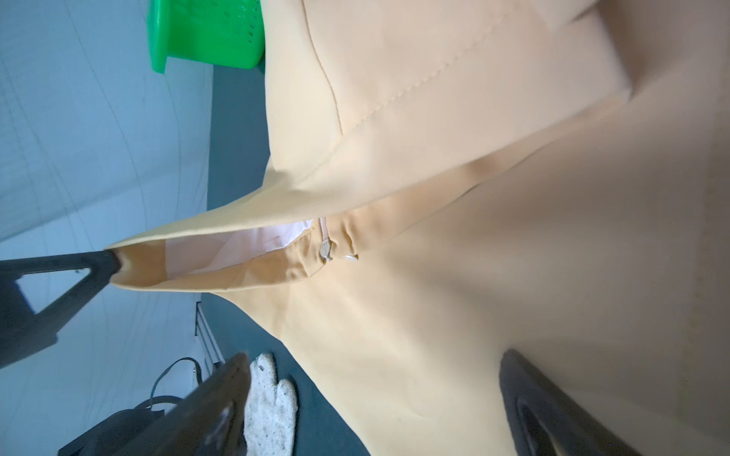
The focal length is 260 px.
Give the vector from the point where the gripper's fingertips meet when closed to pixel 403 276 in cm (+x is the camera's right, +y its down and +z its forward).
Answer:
(1.6, -2.4, 3.4)

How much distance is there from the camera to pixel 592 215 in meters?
0.077

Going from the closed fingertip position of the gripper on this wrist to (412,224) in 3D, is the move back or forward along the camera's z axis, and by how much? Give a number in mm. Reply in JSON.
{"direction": "forward", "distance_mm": 26}

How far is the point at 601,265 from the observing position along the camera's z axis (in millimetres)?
76

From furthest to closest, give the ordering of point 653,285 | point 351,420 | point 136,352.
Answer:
point 136,352 → point 351,420 → point 653,285

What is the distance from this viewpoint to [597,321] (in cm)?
7.7

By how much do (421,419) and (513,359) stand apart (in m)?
0.063

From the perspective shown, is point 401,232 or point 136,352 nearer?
point 401,232

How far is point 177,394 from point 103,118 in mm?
561

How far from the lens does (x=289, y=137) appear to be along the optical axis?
176mm

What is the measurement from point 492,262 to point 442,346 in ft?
0.139

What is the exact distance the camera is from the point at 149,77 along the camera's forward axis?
483 millimetres

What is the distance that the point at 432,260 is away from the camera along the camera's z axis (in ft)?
0.386

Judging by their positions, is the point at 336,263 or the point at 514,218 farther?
the point at 336,263

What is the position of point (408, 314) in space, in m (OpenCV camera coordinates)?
(0.017, 0.043, 0.126)

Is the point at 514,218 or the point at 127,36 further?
the point at 127,36

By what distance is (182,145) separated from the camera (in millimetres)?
529

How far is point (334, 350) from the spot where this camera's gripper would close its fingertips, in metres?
0.091

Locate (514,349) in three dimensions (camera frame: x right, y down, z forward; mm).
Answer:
(50, 43, 92)

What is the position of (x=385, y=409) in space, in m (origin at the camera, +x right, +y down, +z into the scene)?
(0.006, 0.097, 0.140)

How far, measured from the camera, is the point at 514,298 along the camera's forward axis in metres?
0.094

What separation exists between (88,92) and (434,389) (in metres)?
0.677

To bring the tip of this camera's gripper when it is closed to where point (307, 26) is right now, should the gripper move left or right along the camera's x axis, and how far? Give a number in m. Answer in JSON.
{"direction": "left", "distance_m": 0.032}

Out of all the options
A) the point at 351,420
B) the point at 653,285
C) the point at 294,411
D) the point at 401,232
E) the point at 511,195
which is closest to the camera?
the point at 653,285

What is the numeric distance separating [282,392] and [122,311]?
0.504 m

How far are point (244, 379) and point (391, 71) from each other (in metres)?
0.117

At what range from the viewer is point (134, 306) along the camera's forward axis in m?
0.515
